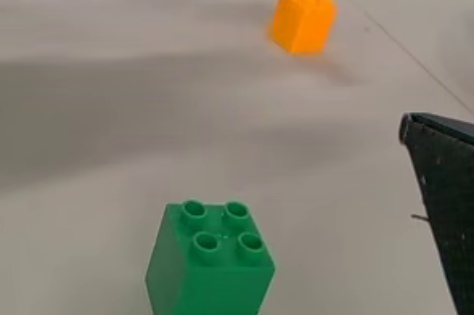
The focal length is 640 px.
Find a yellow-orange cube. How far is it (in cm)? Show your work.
Pixel: (304, 18)
Edges: (277, 12), (330, 29)
Apparent span = √((330 - 277)² + (29 - 12)²) = 56 px
Actual span ≈ 4.3 cm
Depth = focal length · actual span / apparent span = 640 · 4.3 / 56 = 49.1 cm
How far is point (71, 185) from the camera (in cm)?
29.1
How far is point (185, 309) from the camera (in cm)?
21.8
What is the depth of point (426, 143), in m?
0.097
